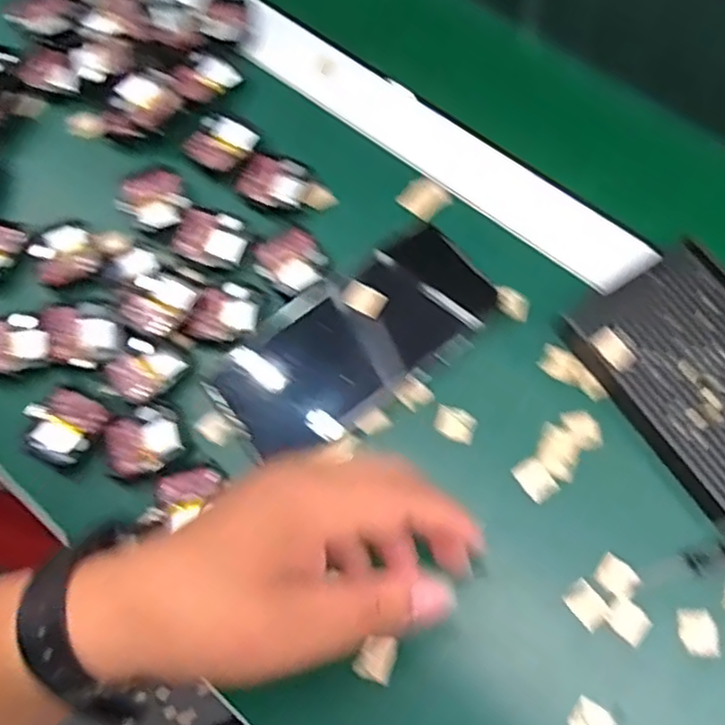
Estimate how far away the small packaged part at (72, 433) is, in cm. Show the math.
Edges: (80, 391), (40, 460)
Actual size: about 4.5 cm
Size in pixels = sqrt((80 - 40)^2 + (460 - 391)^2) = 80 px
Focal length: about 710 px
Distance = focal length * actual size / size in pixels = 710 * 4.5 / 80 = 39.9 cm
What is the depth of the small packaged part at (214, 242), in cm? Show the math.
Edges: (178, 224), (244, 253)
Actual size: about 4.4 cm
Size in pixels = sqrt((244 - 178)^2 + (253 - 224)^2) = 72 px
Distance = focal length * actual size / size in pixels = 710 * 4.4 / 72 = 43.4 cm
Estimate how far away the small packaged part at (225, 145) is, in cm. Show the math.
Edges: (242, 122), (204, 171)
Actual size: about 4.0 cm
Size in pixels = sqrt((242 - 204)^2 + (171 - 122)^2) = 62 px
Distance = focal length * actual size / size in pixels = 710 * 4.0 / 62 = 45.8 cm
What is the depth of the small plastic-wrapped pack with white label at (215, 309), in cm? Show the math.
Edges: (182, 324), (257, 323)
Actual size: about 4.3 cm
Size in pixels = sqrt((257 - 182)^2 + (324 - 323)^2) = 75 px
Distance = focal length * actual size / size in pixels = 710 * 4.3 / 75 = 40.7 cm
